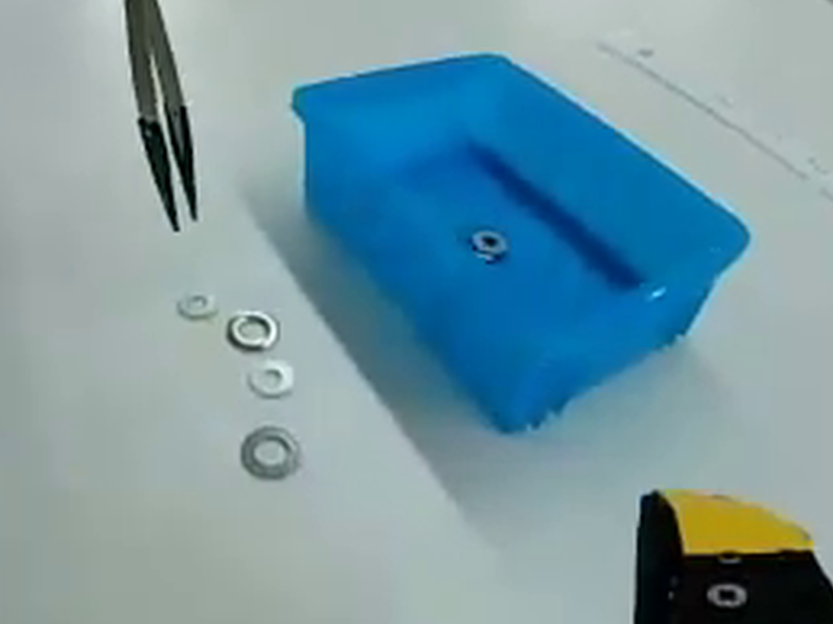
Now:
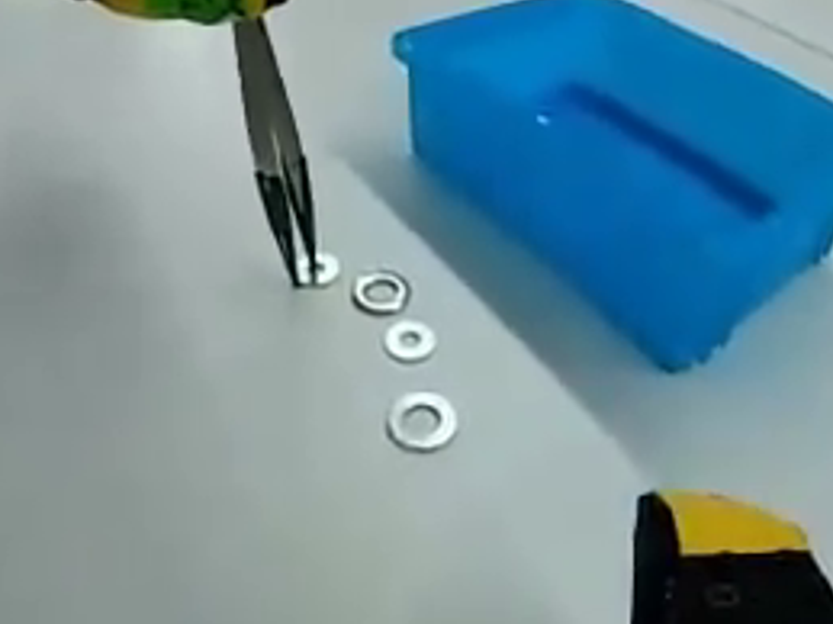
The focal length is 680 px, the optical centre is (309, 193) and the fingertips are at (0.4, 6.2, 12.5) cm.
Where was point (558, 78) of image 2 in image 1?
[450, 140]
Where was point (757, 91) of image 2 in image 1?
[634, 172]
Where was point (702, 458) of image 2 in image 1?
[530, 515]
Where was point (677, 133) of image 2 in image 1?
[560, 202]
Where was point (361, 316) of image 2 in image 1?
[232, 350]
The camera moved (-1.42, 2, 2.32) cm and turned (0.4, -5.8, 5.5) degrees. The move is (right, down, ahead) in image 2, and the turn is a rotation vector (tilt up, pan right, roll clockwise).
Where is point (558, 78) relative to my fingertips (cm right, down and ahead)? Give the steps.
Same point in image 1: (450, 140)
Lens distortion: too large to triangulate
Depth ≈ 31.2 cm
Right of the camera ≈ 12.1 cm
Down from the camera ≈ -5.6 cm
Offset = (right, down, depth) - fingertips = (12.1, -5.6, 31.2) - (0.4, 6.2, 12.5) = (11.7, -11.8, 18.7) cm
Between the fingers? no
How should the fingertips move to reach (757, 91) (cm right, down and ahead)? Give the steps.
Same point in image 1: (634, 172)
Lens distortion: too large to triangulate
Depth ≈ 22.7 cm
Right of the camera ≈ 17.9 cm
Down from the camera ≈ -4.1 cm
Offset = (right, down, depth) - fingertips = (17.9, -4.1, 22.7) - (0.4, 6.2, 12.5) = (17.5, -10.3, 10.2) cm
Between the fingers? no
